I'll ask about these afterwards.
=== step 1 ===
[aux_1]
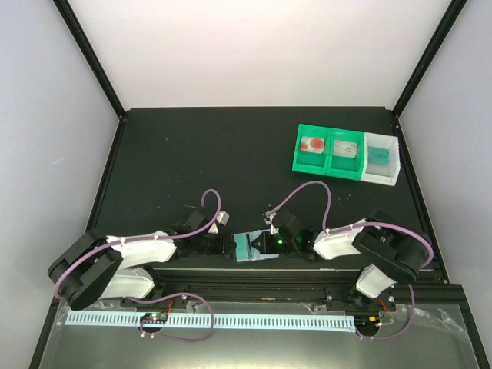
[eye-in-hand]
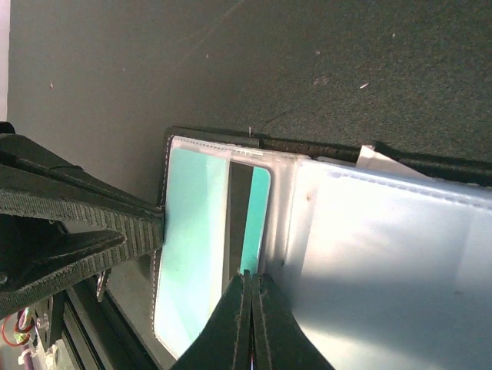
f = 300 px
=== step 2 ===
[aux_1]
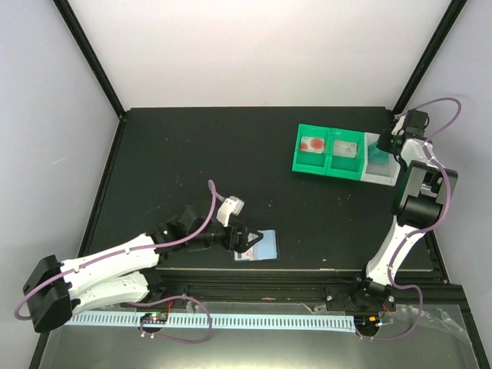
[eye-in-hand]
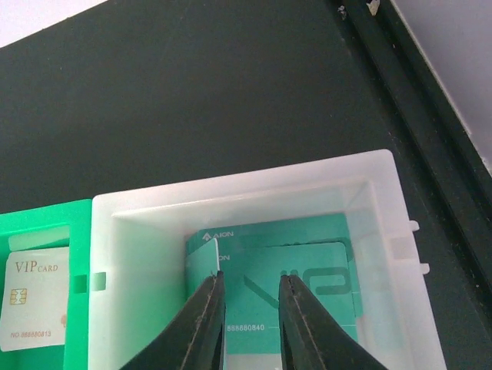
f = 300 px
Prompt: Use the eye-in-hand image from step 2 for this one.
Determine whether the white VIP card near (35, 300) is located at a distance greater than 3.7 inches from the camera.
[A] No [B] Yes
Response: [B]

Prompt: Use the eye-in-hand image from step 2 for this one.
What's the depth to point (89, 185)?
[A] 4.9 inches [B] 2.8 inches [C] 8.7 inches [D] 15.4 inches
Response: [C]

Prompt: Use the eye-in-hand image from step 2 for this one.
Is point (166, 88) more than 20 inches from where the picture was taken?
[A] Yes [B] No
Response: [B]

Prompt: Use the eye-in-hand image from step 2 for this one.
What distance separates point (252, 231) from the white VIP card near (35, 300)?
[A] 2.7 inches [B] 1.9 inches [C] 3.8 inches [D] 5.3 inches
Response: [D]

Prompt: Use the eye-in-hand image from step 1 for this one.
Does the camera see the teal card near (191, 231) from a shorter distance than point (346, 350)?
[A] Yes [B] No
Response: [B]

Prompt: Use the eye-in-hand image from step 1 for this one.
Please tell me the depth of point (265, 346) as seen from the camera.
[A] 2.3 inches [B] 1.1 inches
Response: [A]

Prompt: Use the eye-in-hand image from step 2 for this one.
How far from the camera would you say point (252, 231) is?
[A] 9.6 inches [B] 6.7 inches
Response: [B]

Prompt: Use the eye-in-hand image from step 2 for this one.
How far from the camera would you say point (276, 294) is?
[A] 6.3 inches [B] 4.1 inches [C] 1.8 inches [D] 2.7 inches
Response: [A]

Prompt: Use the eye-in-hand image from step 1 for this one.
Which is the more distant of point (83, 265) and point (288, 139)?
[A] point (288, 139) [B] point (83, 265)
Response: [B]

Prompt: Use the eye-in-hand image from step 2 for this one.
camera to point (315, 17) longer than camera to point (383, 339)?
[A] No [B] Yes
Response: [B]

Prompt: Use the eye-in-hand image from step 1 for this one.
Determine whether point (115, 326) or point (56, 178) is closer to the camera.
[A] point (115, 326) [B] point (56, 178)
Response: [B]

